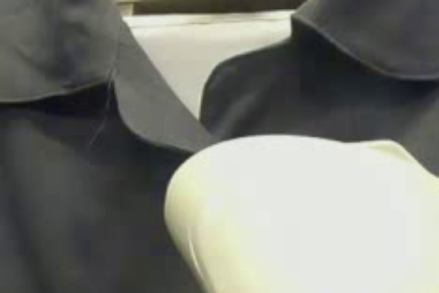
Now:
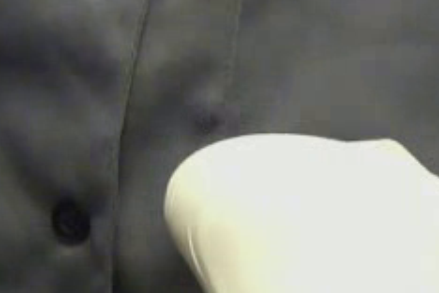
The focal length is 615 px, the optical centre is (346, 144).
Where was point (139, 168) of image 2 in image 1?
out of view
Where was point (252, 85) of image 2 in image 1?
out of view
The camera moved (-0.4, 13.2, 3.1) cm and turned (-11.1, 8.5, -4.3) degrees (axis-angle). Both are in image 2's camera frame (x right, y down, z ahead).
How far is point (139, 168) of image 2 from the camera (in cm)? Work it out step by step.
Same point in image 1: out of view, so can't triangulate
Depth by eye ≈ 20.9 cm
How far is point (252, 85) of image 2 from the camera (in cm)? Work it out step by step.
Same point in image 1: out of view, so can't triangulate
Depth by eye ≈ 21.8 cm
